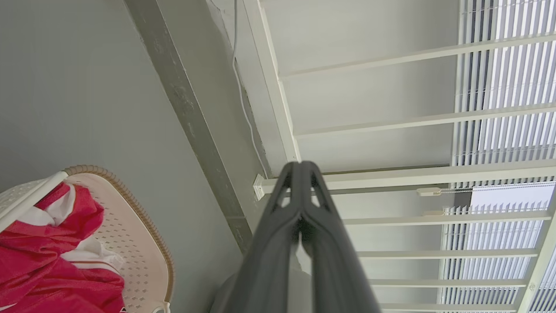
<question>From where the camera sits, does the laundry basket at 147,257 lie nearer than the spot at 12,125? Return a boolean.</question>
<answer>False</answer>
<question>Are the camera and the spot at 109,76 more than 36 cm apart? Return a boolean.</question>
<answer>True</answer>
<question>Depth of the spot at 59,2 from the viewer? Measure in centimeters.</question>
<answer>47.1 cm.</answer>
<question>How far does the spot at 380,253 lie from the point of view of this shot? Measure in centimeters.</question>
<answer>111.7 cm.</answer>
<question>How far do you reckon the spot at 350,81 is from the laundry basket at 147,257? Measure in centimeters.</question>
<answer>82.7 cm.</answer>
